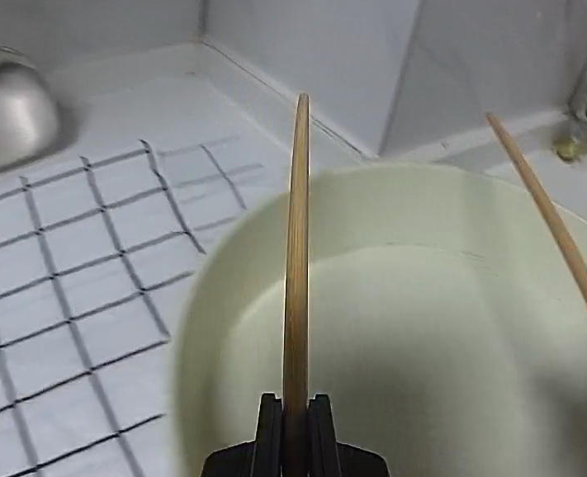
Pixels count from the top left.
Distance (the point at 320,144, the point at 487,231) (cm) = 15
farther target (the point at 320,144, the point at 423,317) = point at 320,144
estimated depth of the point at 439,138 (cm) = 39
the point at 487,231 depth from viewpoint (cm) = 31
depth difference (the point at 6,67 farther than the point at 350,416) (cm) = 10
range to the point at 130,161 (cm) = 35
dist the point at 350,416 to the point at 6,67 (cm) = 34
